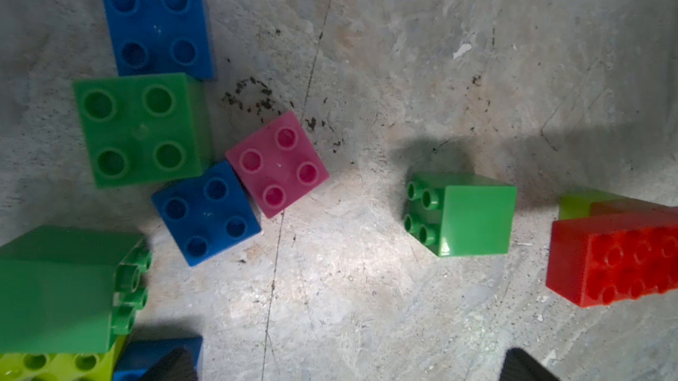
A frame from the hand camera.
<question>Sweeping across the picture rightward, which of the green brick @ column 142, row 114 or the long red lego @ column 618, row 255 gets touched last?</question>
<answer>The long red lego</answer>
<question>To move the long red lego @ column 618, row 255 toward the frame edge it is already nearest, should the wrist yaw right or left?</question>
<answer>Left</answer>
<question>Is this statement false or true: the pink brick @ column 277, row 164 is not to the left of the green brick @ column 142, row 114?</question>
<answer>True</answer>
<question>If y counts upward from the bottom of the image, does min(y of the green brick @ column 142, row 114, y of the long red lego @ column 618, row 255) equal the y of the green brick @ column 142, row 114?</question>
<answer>No</answer>
